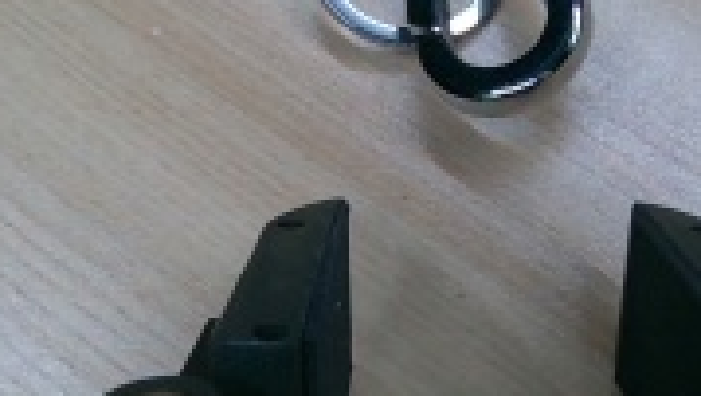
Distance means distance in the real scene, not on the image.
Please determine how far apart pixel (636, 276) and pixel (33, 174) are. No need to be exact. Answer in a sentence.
Taking depth into account, pixel (636, 276) and pixel (33, 174) are 3in apart.

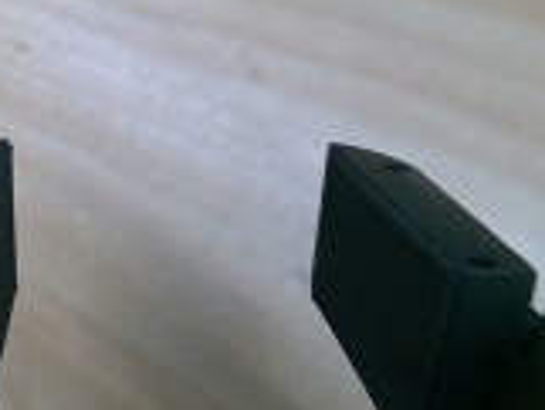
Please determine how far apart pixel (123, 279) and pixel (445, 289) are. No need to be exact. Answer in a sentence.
Taking depth into account, pixel (123, 279) and pixel (445, 289) are 3in apart.

